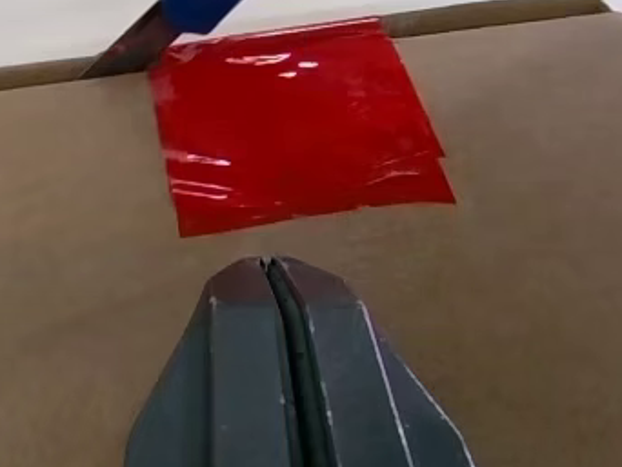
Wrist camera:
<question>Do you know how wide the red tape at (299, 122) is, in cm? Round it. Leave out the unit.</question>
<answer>5</answer>
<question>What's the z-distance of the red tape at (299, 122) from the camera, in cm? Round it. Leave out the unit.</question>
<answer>13</answer>
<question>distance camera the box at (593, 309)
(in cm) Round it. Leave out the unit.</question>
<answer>11</answer>
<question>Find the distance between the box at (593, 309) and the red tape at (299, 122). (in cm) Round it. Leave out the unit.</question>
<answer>6</answer>
